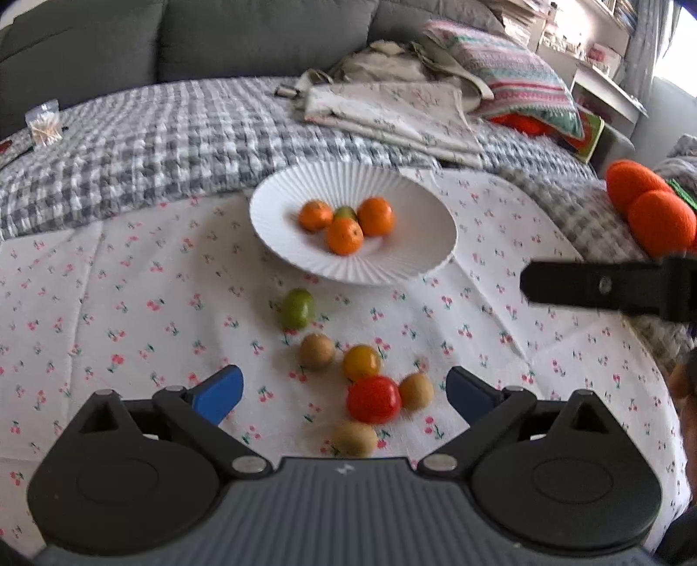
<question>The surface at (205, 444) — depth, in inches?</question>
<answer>2.6</answer>
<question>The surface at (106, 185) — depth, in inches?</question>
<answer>12.3</answer>
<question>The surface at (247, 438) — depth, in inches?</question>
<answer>7.8</answer>
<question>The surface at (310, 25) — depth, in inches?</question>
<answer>24.8</answer>
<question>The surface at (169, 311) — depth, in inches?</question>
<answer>10.2</answer>
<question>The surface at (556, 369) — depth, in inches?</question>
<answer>10.4</answer>
